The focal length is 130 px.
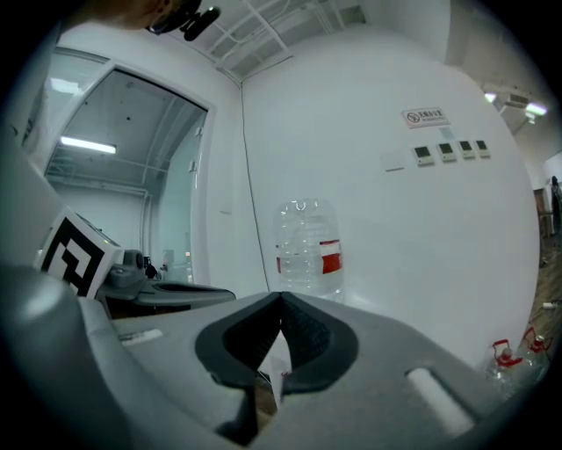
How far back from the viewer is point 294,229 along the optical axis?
45.8 cm

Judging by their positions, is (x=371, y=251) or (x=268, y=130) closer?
(x=371, y=251)

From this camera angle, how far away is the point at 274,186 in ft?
2.643

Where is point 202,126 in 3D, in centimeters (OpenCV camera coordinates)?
(-67.2, -84.6, 87.2)

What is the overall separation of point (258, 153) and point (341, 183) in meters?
0.639

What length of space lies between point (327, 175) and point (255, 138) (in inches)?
26.97

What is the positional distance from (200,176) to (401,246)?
48.06 inches

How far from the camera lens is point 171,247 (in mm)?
1037

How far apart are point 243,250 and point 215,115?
48.29 inches

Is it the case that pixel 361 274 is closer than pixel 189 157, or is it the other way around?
pixel 361 274

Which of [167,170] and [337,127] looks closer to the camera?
[337,127]

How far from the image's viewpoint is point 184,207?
861 millimetres

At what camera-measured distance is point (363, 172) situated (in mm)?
546

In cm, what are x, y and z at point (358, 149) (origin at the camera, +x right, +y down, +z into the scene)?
(38.5, -37.8, 55.4)

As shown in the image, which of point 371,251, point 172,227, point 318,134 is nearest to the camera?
point 371,251

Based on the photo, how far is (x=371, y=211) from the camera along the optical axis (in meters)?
0.525

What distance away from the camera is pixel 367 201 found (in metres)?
0.536

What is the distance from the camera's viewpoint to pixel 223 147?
0.983 m

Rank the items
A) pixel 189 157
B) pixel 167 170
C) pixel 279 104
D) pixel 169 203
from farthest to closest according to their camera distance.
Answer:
1. pixel 167 170
2. pixel 169 203
3. pixel 189 157
4. pixel 279 104

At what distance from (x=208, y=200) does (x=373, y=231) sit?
39.13 inches

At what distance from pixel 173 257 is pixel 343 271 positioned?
1.348m

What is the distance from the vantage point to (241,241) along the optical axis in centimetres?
92.2

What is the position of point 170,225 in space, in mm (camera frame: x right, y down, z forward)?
(-1081, -2, 1077)
